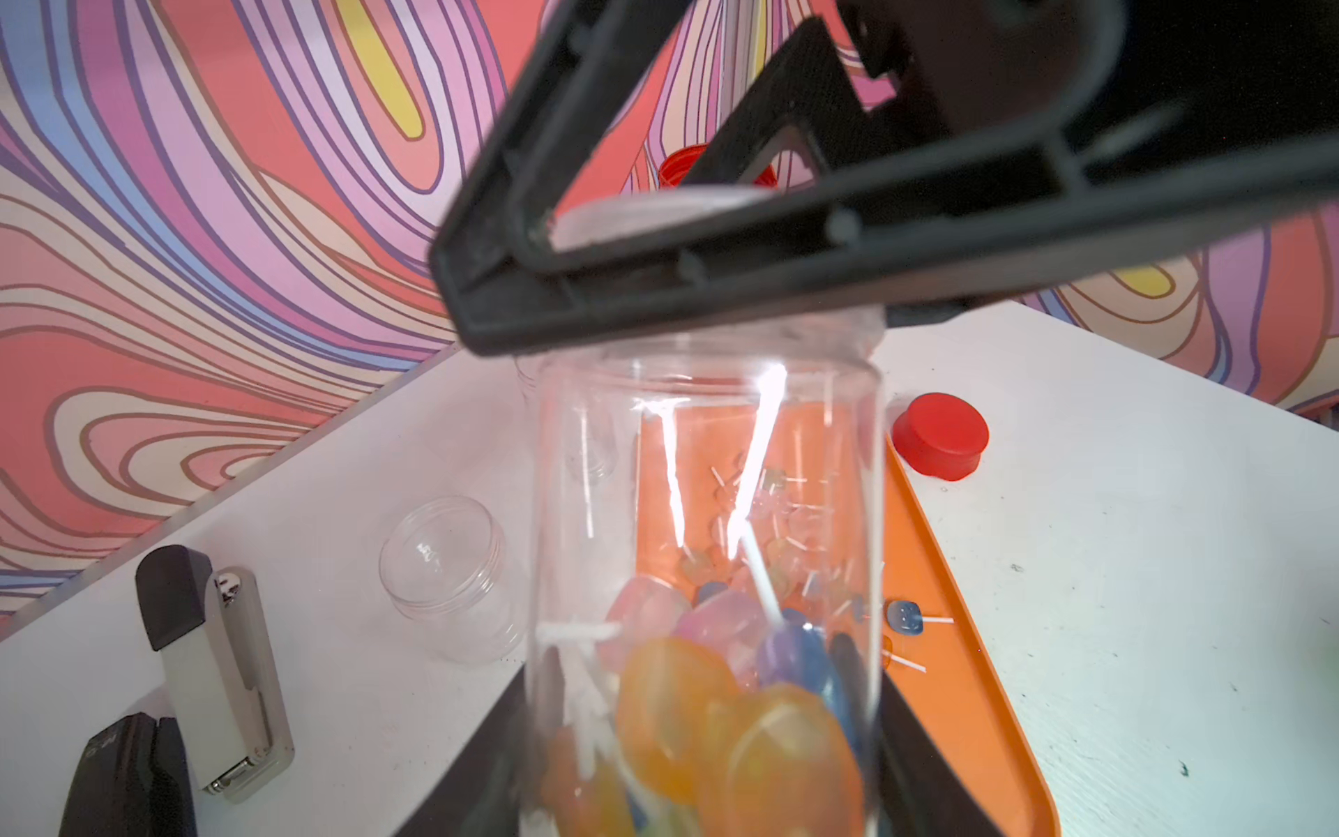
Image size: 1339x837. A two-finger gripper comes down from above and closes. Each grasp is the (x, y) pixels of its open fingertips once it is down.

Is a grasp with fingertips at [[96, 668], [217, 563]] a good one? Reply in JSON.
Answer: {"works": false, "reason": "off_balance"}

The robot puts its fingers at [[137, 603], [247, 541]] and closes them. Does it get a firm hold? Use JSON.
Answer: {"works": false, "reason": "off_balance"}

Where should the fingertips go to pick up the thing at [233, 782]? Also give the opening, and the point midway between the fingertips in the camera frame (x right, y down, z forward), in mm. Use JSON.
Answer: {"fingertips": [[151, 702], [275, 608]], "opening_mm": 69, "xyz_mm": [-285, 142, 293]}

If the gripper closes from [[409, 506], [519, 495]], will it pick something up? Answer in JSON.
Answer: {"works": false, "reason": "slips"}

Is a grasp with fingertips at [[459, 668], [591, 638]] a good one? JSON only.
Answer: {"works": false, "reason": "misses"}

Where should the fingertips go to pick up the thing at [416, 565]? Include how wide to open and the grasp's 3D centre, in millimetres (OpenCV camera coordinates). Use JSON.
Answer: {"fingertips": [[388, 633], [515, 520]], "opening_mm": 86, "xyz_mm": [-129, 90, 280]}

